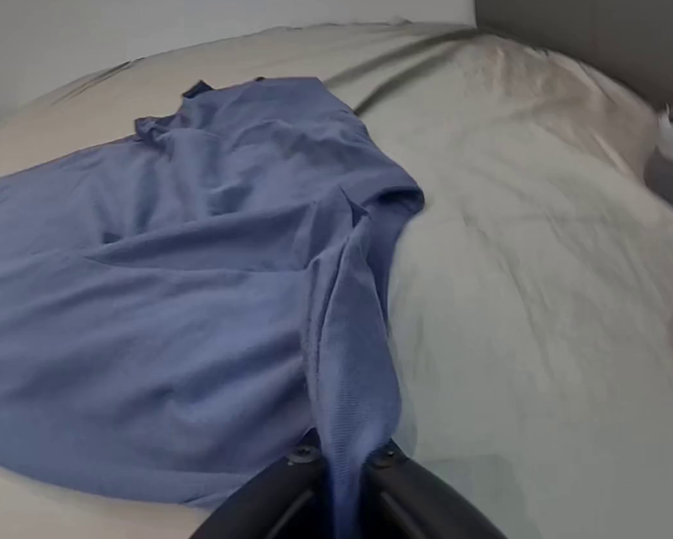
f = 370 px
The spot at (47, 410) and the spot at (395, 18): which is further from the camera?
The spot at (395, 18).
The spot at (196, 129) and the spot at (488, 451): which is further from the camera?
The spot at (196, 129).
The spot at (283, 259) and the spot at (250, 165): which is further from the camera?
The spot at (250, 165).
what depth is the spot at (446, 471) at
11.5 cm.
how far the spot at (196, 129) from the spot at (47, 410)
27.6 cm.
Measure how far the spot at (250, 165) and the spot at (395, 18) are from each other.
115.4 cm.
